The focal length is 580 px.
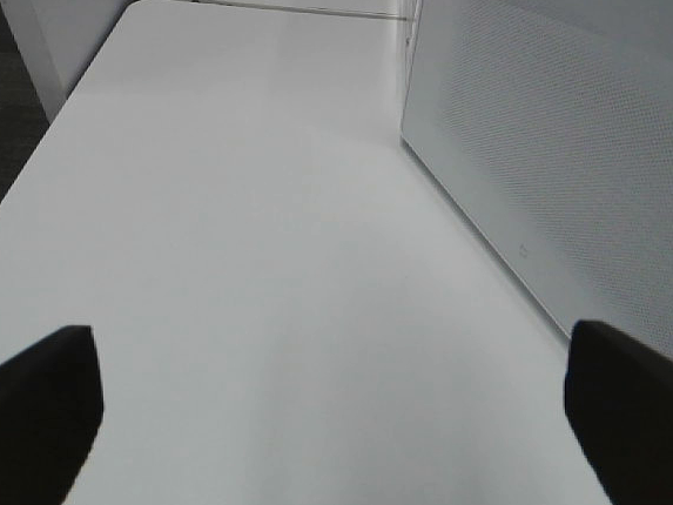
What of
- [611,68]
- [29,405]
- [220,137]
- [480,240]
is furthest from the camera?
[220,137]

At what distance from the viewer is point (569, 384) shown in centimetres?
12.3

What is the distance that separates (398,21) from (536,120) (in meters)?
0.373

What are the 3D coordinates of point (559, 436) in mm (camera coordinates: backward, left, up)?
(-367, -137, -112)

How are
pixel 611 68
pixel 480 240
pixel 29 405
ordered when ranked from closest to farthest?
pixel 29 405 → pixel 611 68 → pixel 480 240

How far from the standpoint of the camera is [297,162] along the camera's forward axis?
51.6 centimetres

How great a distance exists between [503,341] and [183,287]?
0.231 meters

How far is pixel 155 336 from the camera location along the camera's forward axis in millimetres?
401

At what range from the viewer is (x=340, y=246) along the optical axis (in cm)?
45.7

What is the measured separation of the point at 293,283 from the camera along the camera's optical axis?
0.433m

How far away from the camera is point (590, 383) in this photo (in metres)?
0.114

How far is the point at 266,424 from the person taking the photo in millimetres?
365

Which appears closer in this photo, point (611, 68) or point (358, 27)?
point (611, 68)

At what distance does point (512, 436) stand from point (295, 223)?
0.222m

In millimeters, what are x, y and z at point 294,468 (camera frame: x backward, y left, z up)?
(-349, 25, -125)

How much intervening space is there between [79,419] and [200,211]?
0.373m

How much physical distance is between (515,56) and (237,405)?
0.279 meters

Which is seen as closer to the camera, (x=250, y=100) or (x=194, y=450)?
(x=194, y=450)

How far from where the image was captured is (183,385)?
0.379m

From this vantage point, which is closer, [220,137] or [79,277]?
[79,277]

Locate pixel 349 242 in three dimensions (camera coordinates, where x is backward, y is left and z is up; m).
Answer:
(-0.460, -0.010, 0.008)

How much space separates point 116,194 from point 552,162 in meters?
0.341

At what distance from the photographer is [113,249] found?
0.447 meters
